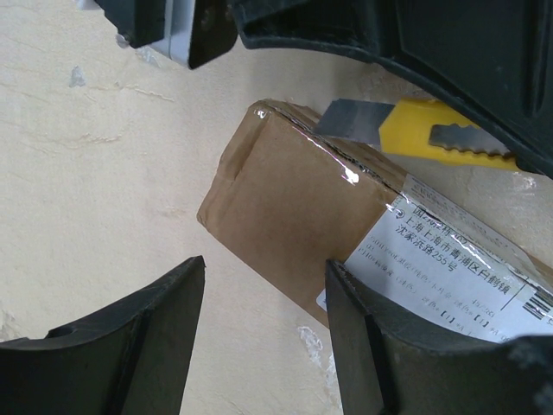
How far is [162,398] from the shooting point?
0.095 meters

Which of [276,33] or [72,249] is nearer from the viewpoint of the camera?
[276,33]

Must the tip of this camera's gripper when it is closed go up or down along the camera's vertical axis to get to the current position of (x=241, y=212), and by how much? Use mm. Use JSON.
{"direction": "up", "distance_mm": 23}

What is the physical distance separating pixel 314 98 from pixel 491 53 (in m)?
0.133

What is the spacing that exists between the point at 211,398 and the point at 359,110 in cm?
26.3

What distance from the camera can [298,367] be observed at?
25.0cm

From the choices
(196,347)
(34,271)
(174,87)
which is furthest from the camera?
(34,271)

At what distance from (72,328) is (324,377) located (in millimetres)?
210

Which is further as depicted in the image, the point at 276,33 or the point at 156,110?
the point at 156,110

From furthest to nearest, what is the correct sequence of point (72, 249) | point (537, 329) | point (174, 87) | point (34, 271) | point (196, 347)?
point (34, 271)
point (72, 249)
point (196, 347)
point (174, 87)
point (537, 329)

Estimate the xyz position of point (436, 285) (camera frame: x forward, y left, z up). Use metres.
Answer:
(0.134, -0.062, -0.030)

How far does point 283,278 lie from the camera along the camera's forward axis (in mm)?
159

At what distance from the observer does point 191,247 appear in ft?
0.861

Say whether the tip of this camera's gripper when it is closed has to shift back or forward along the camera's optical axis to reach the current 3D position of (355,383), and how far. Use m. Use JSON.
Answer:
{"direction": "back", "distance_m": 0.057}

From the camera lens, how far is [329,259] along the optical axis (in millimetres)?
141

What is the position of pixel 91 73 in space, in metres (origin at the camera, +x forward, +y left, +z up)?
(0.265, 0.152, 0.109)

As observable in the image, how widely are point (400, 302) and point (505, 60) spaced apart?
0.094 meters

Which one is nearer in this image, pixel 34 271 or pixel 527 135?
pixel 527 135

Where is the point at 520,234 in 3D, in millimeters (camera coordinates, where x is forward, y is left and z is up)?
(188, -135, -14)

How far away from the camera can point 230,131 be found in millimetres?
235

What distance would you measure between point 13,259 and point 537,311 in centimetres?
42.4

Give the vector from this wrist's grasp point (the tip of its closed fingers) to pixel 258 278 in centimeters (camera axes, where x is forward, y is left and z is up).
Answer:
(10.0, 0.9, -2.6)

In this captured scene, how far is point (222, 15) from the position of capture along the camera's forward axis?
0.142m

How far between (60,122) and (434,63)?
301 millimetres

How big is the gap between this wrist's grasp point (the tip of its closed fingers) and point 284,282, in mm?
17

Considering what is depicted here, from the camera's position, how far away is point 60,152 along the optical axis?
29.0cm

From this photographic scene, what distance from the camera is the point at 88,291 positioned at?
30.8cm
